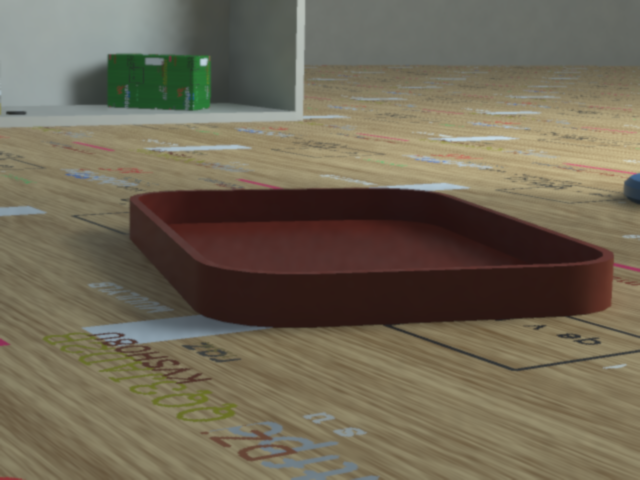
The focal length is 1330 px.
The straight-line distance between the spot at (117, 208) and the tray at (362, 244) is twenty-three centimetres.
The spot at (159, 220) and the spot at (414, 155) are sixty-nine centimetres apart.
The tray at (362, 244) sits eighty centimetres from the camera.
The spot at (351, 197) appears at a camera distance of ninety centimetres.
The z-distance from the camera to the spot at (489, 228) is eighty centimetres.
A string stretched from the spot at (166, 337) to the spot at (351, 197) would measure thirty-five centimetres.
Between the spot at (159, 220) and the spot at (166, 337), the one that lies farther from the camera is the spot at (159, 220).
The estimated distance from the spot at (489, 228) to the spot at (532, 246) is six centimetres.
